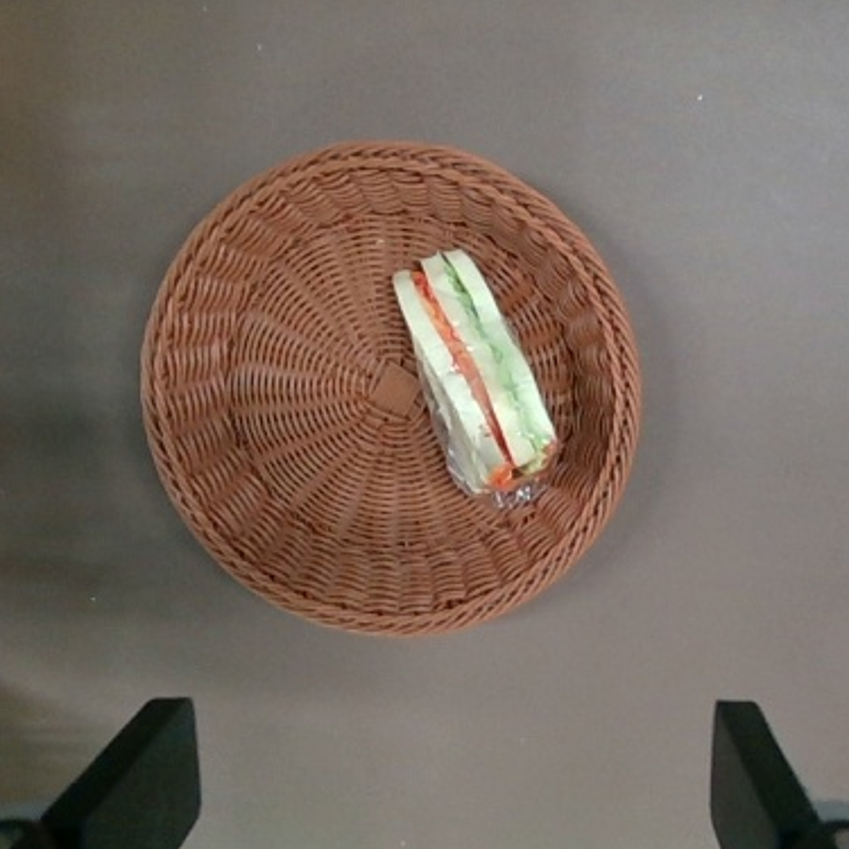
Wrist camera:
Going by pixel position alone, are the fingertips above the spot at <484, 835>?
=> yes
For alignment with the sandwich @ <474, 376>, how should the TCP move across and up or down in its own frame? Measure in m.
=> 0.014 to the left and 0.030 up
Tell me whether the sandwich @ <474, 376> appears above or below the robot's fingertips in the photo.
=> above
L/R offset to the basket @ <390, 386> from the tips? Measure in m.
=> 0.071 to the left
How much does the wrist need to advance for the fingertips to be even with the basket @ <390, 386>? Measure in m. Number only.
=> 0.395
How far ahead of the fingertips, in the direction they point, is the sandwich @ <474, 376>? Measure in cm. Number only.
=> 31.6
